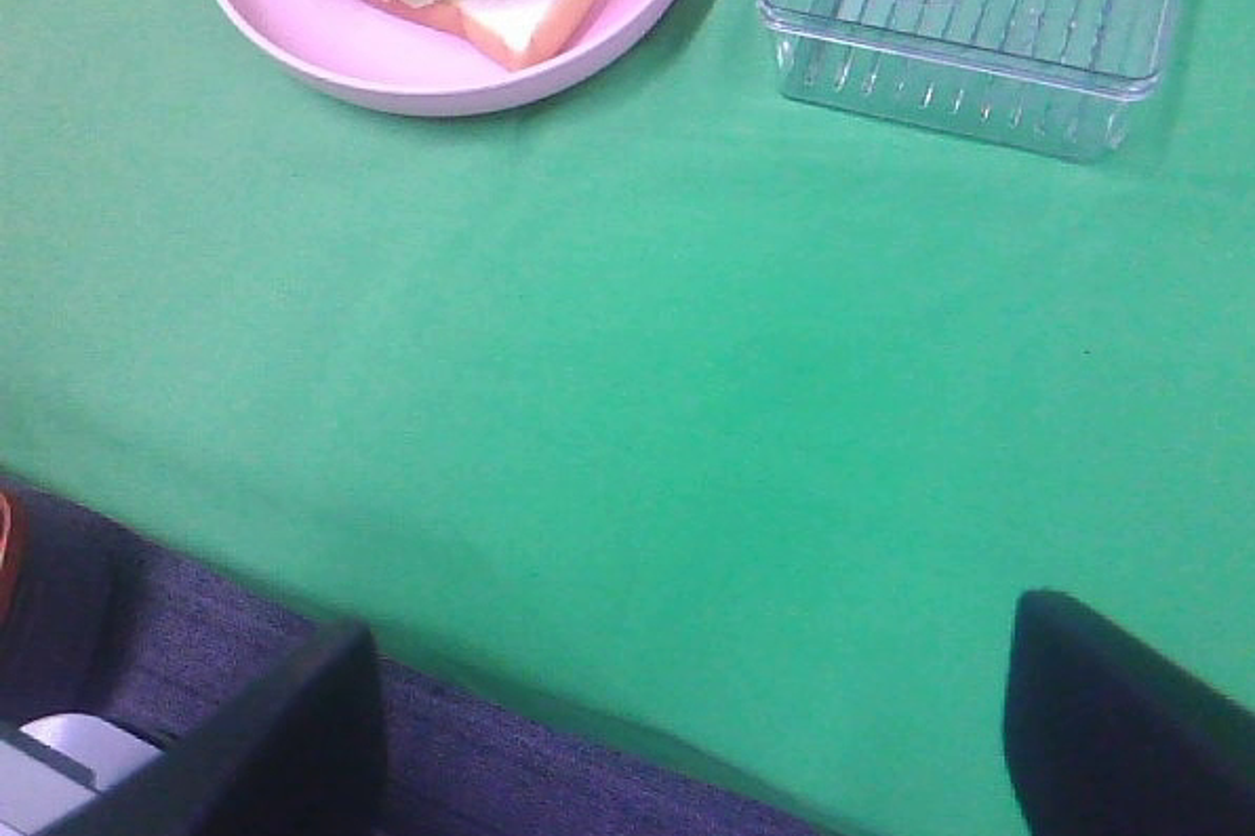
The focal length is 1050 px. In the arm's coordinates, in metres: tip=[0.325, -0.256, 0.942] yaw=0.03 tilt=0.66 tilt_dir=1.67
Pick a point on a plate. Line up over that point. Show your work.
Plate: at (371, 57)
Spot straight below the gripper: (709, 739)
Gap right in the picture ≈ -0.130 m
Gap up in the picture ≈ 0.259 m
Picture right, in the arm's axes = (cos(yaw), sin(yaw)) = (cos(0.03), sin(0.03)) = (1.000, 0.030)
Picture up, in the arm's axes = (-sin(yaw), cos(yaw)) = (-0.030, 1.000)
Move = gap right × picture right + gap up × picture up = -0.130 × (1.000, 0.030) + 0.259 × (-0.030, 1.000) = (-0.138, 0.255) m
Goal = tip + move = (0.325, -0.256) + (-0.138, 0.255) = (0.187, -0.001) m
Distance to move = √((-0.138)² + 0.255²) = 0.290 m
Lined up before moving (within 0.02 m)? 0.290 ≥ 0.02, so no
